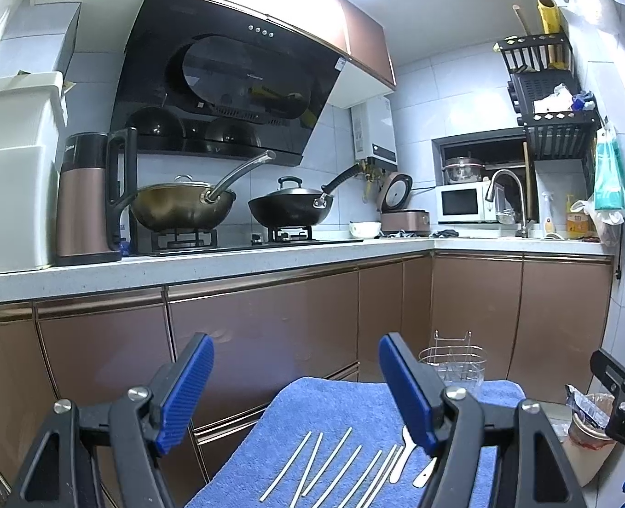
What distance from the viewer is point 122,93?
64.0cm

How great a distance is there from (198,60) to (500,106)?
1.726 meters

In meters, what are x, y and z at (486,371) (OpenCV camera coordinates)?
(0.823, 0.541, 1.058)

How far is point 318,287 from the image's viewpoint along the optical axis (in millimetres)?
733

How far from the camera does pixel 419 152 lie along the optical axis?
5.920 ft

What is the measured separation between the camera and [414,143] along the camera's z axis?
5.989 ft

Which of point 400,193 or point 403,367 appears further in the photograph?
point 400,193

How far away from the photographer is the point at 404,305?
1.073 metres

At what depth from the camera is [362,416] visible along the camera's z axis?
51.1cm

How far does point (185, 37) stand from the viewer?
2.103ft

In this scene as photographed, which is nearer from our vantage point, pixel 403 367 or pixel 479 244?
pixel 403 367

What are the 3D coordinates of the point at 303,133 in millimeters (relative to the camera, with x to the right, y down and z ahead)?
(-35, -564, 1241)

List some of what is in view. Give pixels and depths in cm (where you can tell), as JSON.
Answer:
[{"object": "blue towel", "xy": [338, 406], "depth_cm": 55.4}, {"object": "wrapper", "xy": [588, 408]}]

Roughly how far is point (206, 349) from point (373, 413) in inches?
21.01

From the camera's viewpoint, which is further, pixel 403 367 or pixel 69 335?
pixel 69 335

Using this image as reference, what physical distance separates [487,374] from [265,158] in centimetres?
129.1

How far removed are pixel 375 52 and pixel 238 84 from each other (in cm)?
90.5

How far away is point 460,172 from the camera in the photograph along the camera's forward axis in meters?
1.594
